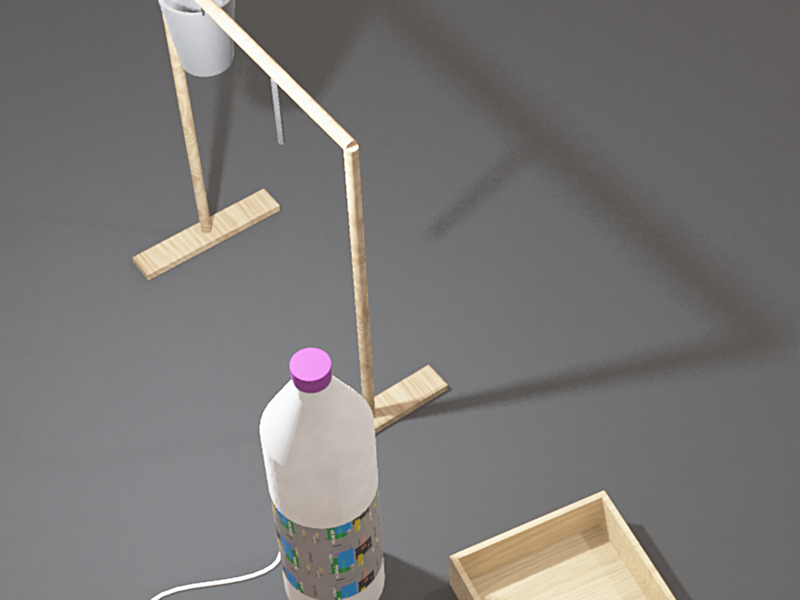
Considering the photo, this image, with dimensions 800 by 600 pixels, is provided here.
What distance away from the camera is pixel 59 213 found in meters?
1.738

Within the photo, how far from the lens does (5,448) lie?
5.075 feet

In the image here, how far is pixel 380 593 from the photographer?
1435 millimetres

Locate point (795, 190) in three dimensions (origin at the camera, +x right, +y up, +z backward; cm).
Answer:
(41.6, 11.5, -173.1)

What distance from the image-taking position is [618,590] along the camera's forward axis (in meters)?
1.430

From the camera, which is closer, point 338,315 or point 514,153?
point 338,315

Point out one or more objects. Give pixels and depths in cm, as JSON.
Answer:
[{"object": "bottle", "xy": [324, 485], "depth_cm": 125.4}]

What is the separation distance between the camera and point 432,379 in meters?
1.570

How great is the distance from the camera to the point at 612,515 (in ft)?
4.695

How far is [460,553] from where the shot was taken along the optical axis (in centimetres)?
140.8

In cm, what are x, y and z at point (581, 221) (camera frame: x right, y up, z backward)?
(18.9, 8.2, -171.1)

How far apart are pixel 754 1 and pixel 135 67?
0.723 metres

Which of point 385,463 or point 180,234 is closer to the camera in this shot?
point 385,463

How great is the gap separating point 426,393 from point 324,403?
13.72 inches

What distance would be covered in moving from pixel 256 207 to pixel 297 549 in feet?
1.606

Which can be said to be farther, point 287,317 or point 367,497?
point 287,317

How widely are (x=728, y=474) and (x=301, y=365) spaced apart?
19.32 inches

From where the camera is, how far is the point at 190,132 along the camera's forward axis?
5.202 feet
